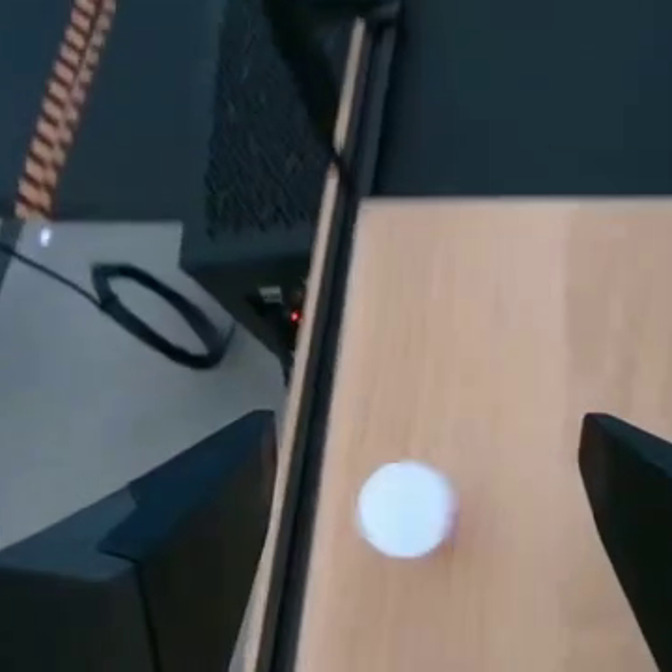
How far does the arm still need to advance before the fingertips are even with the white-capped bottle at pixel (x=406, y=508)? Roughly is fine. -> About 2 in.
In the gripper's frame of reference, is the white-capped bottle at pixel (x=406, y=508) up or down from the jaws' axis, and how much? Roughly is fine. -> 2 in down.
